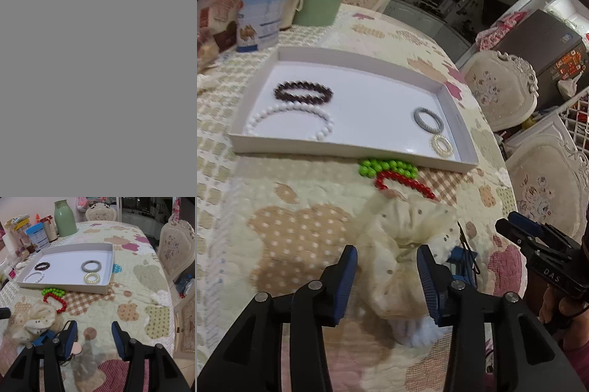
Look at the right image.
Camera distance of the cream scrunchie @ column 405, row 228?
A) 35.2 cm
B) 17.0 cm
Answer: B
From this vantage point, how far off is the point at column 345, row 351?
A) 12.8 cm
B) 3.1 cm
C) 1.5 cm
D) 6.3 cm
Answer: A
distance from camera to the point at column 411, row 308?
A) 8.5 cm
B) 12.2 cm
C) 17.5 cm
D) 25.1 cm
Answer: B
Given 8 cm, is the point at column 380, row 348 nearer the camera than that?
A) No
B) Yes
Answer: A
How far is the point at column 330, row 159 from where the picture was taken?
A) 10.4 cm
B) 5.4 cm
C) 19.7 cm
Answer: C
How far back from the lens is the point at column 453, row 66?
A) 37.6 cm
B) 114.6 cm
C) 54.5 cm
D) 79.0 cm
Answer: C
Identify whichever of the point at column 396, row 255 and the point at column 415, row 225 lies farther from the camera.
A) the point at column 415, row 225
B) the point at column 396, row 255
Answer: A
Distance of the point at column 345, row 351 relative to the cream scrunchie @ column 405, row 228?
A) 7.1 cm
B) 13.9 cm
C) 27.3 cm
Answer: B
